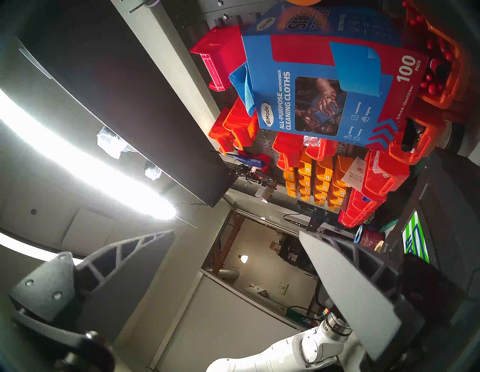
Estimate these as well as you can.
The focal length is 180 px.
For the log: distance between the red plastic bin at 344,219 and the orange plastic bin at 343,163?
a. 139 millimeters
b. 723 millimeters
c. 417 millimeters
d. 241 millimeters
d
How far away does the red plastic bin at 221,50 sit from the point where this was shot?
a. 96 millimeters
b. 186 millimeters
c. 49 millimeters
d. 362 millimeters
d
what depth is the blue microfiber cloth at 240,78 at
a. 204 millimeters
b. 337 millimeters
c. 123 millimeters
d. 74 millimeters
b
